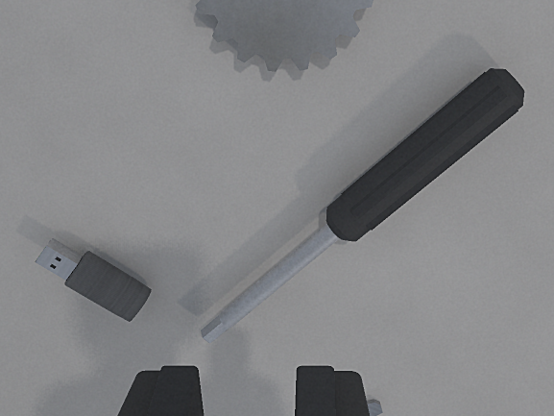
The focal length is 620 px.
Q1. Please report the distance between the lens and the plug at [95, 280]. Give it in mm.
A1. About 213 mm

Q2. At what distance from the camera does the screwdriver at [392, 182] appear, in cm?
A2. About 19.0 cm

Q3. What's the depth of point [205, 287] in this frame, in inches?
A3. About 8.9 in

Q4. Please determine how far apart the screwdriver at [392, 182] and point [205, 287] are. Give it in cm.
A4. About 8.0 cm

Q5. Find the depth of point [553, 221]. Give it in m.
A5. About 0.211 m

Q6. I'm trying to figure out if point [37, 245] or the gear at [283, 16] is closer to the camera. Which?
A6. The gear at [283, 16]

